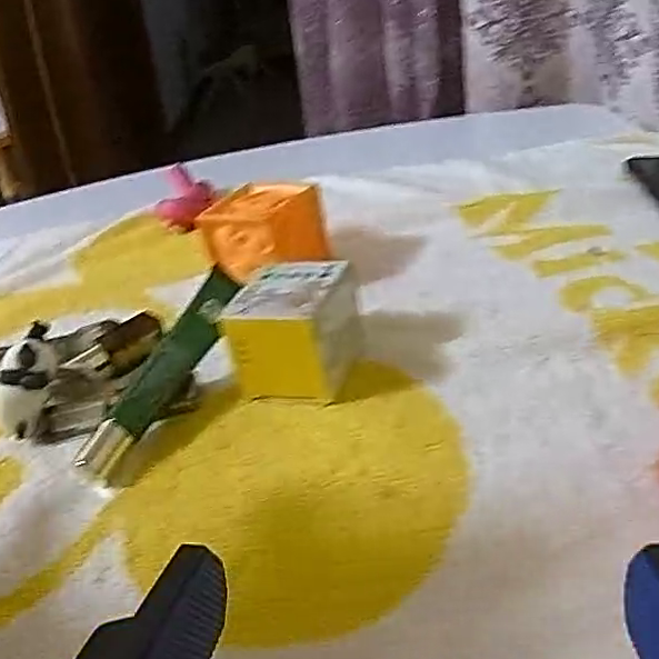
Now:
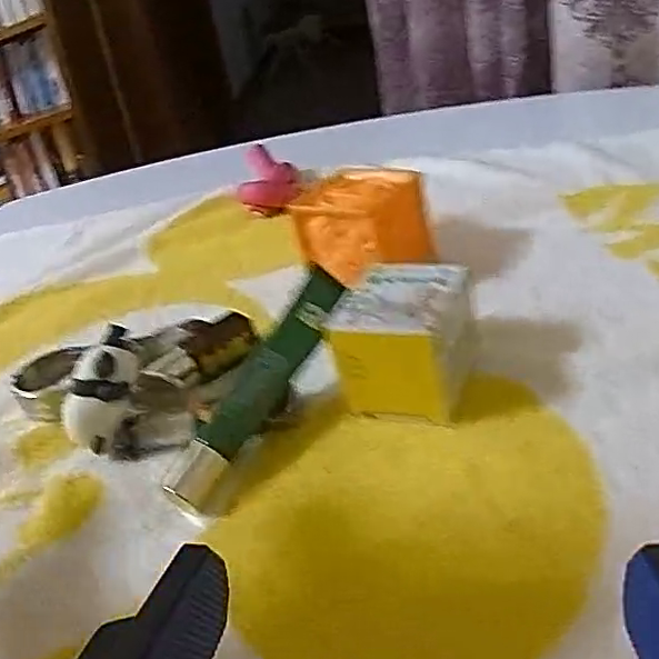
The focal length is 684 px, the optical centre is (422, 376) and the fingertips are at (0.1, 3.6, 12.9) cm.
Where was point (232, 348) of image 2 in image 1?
[142, 344]
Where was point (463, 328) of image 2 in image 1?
[347, 320]
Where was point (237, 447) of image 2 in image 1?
[143, 428]
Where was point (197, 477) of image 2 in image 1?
[105, 451]
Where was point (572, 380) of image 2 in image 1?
[447, 364]
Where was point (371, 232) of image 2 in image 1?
[270, 238]
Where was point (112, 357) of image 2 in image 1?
[34, 349]
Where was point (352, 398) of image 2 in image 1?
[246, 384]
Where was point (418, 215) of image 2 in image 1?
[315, 222]
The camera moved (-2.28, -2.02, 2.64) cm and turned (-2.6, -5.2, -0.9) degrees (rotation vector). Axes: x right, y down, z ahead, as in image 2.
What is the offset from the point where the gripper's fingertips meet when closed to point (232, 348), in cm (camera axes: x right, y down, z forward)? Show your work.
In image 1: (142, 344)
Lens distortion: noticeable, but triangulation still works here
Without the rotation = (142, 344) rotated by (2.6, 5.2, 0.9) degrees = (212, 311)
Parallax in y = 311 - 348 = -37 px
Pixels from centre = 311 - 376 = -65 px
Depth = (focal length × move down - pixels from centre × move ahead) / parallax = (684 × (-2.02) - (-65) × 2.64) / (-37) = (-1381.68 - (-171.6)) / (-37) = -1210.08 / (-37) = 32.7 cm
Right of the camera ≈ -9.3 cm
Down from the camera ≈ -1.4 cm
From the fingertips = (right, down, depth) - fingertips = (-9.3, -1.4, 32.7) - (0.1, 3.6, 12.9) = (-9.4, -5.0, 19.8) cm
Between the fingers? no
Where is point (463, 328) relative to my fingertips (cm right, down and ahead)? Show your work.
In image 1: (347, 320)
Lens distortion: small
Without the rotation = (347, 320) rotated by (2.6, 5.2, 0.9) degrees = (410, 288)
Parallax in x = 410 - 463 = -53 px
Pixels from centre = 410 - 422 = -12 px
Depth = (focal length × move right - pixels from centre × move ahead) / parallax = (684 × (-2.28) - (-12) × 2.64) / (-53) = (-1559.52 - (-31.68)) / (-53) = -1527.84 / (-53) = 28.8 cm
Right of the camera = (x - centre x) × depth / focal length = (463 - 422) × 28.8 / 684 = 1.7 cm
Down from the camera = (y - centre y) × depth / focal length = (328 - 376) × 28.8 / 684 = -2.0 cm
From the fingertips = (right, down, depth) - fingertips = (1.7, -2.0, 28.8) - (0.1, 3.6, 12.9) = (1.6, -5.6, 15.9) cm
Between the fingers? no
